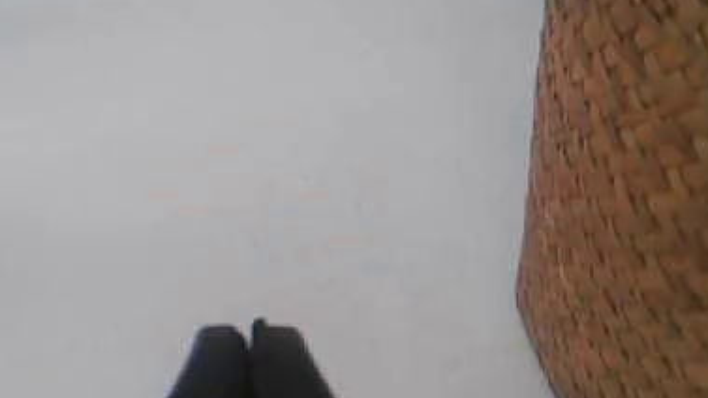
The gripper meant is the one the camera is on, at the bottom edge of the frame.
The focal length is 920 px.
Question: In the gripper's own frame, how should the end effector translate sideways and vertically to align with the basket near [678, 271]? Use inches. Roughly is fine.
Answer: 4 in right; 1 in down

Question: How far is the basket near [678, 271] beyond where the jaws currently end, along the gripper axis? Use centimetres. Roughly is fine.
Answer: about 8 cm

